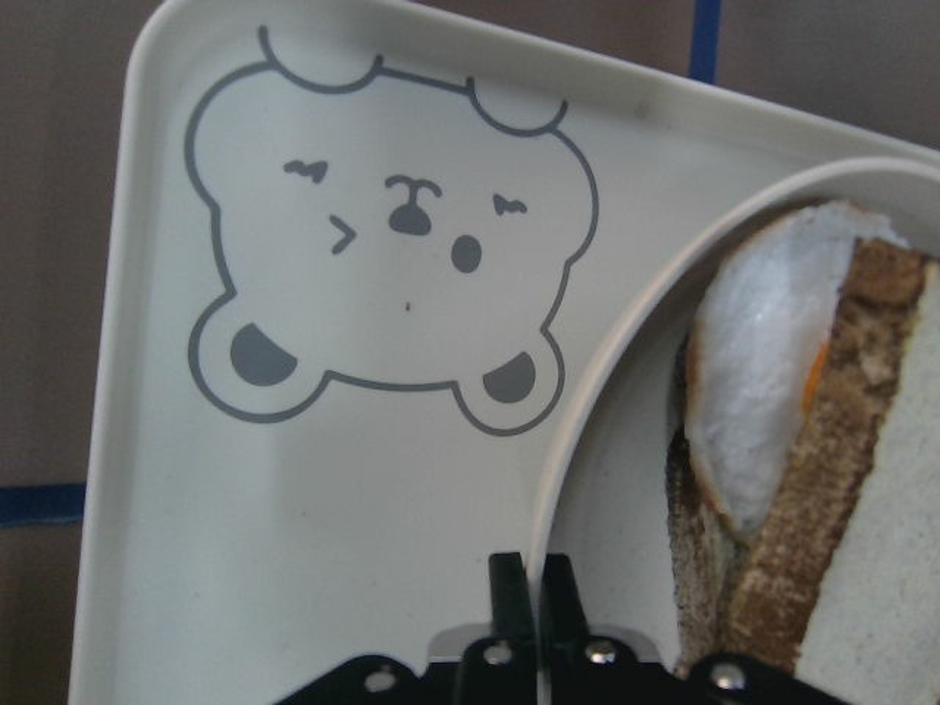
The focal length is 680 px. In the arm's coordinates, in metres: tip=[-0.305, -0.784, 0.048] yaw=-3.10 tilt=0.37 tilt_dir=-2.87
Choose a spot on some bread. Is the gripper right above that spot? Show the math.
Bread: at (830, 595)
Where the gripper would land: (466, 547)
Error right in the image ≈ 0.067 m
Error up in the image ≈ -0.001 m
Image right, in the arm's axes = (cos(yaw), sin(yaw)) = (cos(-3.10), sin(-3.10)) = (-0.999, -0.042)
Image up, in the arm's axes = (-sin(yaw), cos(yaw)) = (0.042, -0.999)
Move = error right × image right + error up × image up = 0.067 × (-0.999, -0.042) + (-0.001) × (0.042, -0.999) = (-0.067, -0.002) m
Goal = tip + move = (-0.305, -0.784) + (-0.067, -0.002) = (-0.372, -0.786) m
Length of the move = √((-0.067)² + (-0.002)²) = 0.067 m
Lined up (within 0.02 m)? 0.067 ≥ 0.02, so no
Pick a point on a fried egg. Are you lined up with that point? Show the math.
Fried egg: at (761, 322)
Where the gripper would land: (466, 547)
Error right in the image ≈ 0.048 m
Error up in the image ≈ 0.064 m
Image right, in the arm's axes = (cos(yaw), sin(yaw)) = (cos(-3.10), sin(-3.10)) = (-0.999, -0.042)
Image up, in the arm's axes = (-sin(yaw), cos(yaw)) = (0.042, -0.999)
Move = error right × image right + error up × image up = 0.048 × (-0.999, -0.042) + 0.064 × (0.042, -0.999) = (-0.045, -0.066) m
Goal = tip + move = (-0.305, -0.784) + (-0.045, -0.066) = (-0.350, -0.850) m
Length of the move = √((-0.045)² + (-0.066)²) = 0.080 m
Lined up (within 0.02 m)? 0.080 ≥ 0.02, so no
